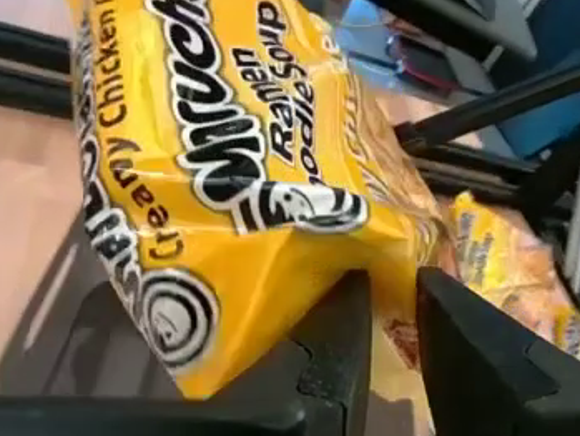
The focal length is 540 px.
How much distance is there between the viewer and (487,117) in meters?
0.472

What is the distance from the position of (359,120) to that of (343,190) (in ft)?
0.155

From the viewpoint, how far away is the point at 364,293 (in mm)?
92

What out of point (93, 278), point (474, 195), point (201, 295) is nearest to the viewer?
point (201, 295)

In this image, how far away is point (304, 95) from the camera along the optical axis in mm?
130

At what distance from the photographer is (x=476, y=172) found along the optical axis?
587 mm

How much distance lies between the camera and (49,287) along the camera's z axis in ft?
1.043

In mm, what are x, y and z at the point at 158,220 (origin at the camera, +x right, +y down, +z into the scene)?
(-24, 0, 103)

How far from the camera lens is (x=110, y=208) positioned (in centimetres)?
10.6

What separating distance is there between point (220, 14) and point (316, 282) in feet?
0.221

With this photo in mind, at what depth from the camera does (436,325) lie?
8.7 centimetres

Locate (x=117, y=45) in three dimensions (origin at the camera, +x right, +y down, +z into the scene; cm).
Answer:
(-3.6, -3.6, 11.4)

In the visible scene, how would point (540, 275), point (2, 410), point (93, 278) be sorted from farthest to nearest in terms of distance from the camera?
point (540, 275), point (93, 278), point (2, 410)

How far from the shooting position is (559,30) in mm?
2862

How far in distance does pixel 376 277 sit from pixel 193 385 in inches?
1.55

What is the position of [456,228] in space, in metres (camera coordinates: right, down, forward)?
(0.146, 0.010, 0.461)

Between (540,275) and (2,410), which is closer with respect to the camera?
(2,410)

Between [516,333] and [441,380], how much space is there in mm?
17

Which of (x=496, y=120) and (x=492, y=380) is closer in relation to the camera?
(x=492, y=380)

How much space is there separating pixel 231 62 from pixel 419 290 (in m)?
0.065

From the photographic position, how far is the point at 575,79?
450 mm

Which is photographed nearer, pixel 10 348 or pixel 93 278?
pixel 10 348
